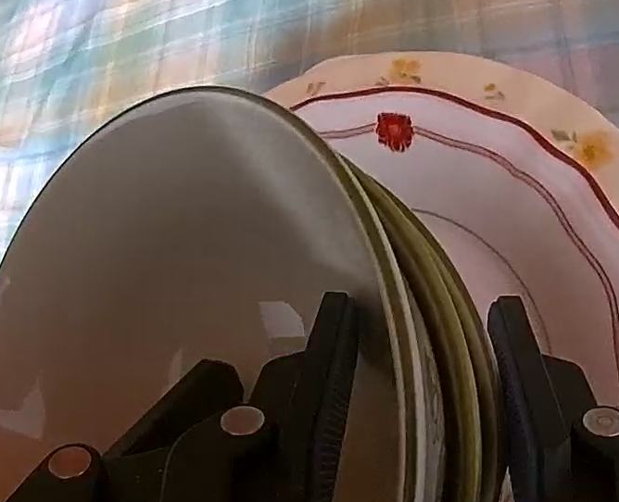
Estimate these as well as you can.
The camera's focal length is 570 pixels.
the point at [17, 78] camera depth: 37.1 cm
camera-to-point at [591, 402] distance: 8.1 cm
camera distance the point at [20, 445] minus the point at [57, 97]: -20.4 cm
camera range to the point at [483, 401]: 9.4 cm
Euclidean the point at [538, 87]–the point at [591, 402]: 10.6 cm
